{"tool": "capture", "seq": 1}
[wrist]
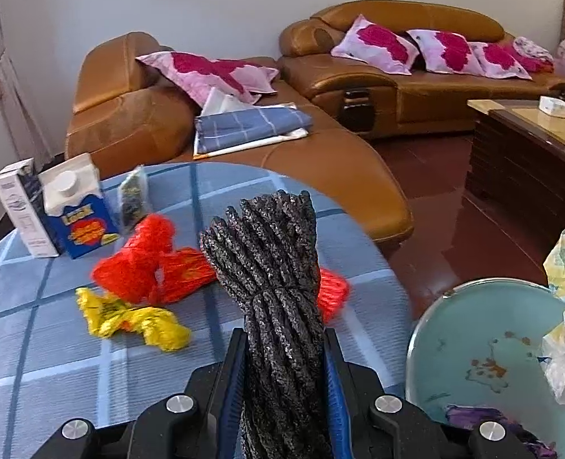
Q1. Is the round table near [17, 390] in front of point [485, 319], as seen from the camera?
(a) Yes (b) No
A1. a

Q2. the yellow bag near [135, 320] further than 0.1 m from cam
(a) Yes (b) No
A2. a

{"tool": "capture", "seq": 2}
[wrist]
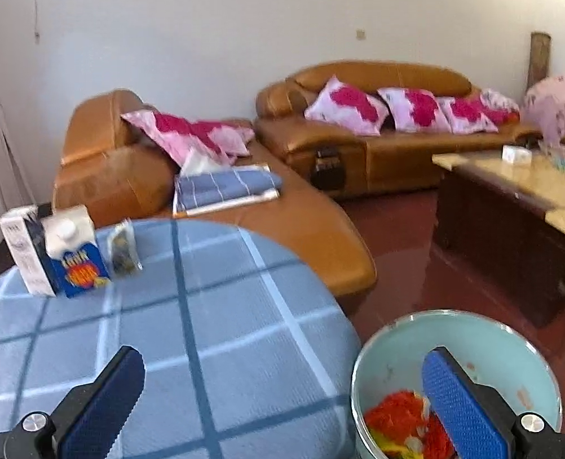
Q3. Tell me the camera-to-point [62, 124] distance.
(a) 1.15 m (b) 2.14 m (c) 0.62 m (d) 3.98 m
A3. b

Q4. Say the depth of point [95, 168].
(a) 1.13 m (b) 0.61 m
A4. a

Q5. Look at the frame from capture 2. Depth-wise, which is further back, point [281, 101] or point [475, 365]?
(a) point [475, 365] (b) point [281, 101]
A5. b

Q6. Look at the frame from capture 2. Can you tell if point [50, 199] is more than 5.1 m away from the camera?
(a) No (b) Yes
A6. a

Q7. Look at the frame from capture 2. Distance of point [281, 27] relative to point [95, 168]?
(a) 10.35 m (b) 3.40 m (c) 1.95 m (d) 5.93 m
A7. c

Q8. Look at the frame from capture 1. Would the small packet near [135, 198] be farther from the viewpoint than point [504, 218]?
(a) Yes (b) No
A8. b

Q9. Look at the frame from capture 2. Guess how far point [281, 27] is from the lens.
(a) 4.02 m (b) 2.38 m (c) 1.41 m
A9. b

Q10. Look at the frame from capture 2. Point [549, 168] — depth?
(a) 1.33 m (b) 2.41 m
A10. a

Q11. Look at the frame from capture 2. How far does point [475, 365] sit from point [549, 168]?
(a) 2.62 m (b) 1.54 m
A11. b

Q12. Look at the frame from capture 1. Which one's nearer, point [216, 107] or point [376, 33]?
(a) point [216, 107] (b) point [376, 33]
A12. a

